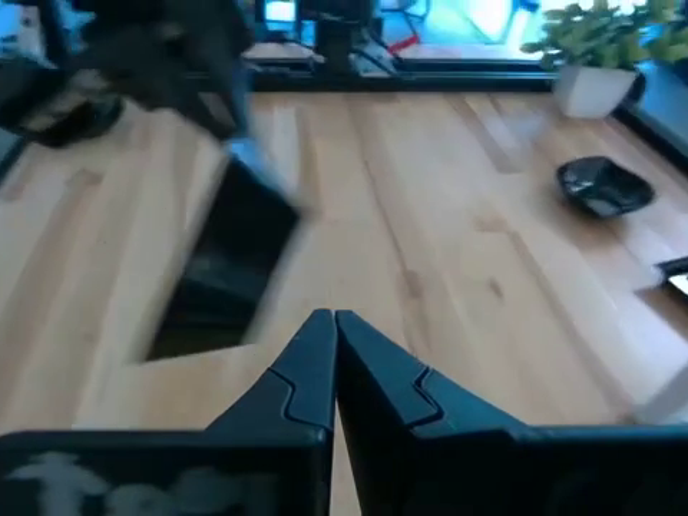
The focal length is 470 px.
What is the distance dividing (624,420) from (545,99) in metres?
0.492

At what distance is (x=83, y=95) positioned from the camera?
0.694 feet

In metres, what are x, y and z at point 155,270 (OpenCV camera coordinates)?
(-0.154, 0.010, 0.368)

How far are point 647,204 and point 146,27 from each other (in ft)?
1.484

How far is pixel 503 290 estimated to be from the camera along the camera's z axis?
0.390 metres

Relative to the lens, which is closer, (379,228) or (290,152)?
(379,228)

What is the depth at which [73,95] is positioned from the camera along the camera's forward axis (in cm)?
20.8

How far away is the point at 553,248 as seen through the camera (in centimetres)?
43.5

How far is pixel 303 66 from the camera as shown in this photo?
645 mm

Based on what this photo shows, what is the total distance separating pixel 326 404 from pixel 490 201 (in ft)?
1.464

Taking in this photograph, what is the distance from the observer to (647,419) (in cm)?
30.4

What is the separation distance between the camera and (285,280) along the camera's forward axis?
374 millimetres

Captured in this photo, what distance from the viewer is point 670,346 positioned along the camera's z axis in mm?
364

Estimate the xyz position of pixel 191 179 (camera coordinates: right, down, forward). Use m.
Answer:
(-0.156, -0.079, 0.463)

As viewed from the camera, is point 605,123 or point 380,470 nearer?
point 380,470

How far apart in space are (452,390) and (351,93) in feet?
2.046
